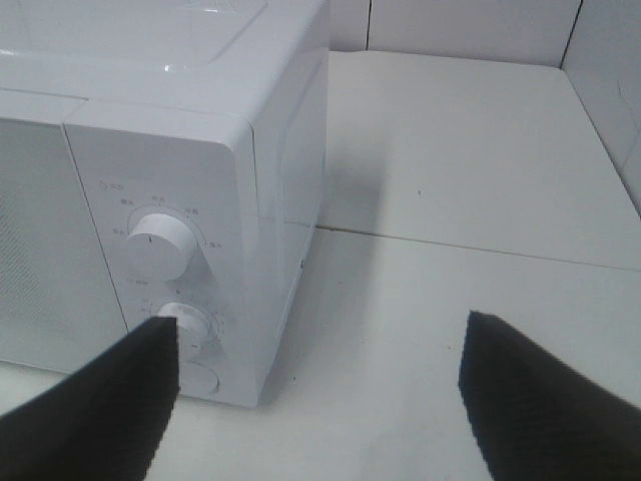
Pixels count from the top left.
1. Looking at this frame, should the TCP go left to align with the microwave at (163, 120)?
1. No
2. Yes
2
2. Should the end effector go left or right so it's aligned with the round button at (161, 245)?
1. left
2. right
1
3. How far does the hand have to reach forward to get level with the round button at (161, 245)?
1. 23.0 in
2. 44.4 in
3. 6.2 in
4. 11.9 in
3
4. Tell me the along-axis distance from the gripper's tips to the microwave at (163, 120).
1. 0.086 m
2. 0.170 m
2
